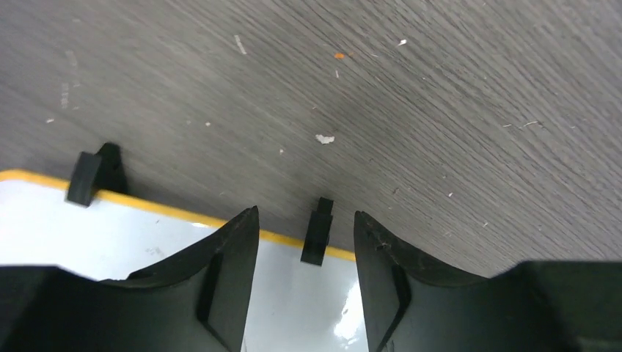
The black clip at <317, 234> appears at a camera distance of 184 millimeters.
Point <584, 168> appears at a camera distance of 169 millimeters.
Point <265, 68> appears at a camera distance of 159 millimeters.
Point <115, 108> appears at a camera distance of 184 millimeters.
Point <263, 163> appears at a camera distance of 194 millimeters.
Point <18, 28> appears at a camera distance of 163 millimeters.
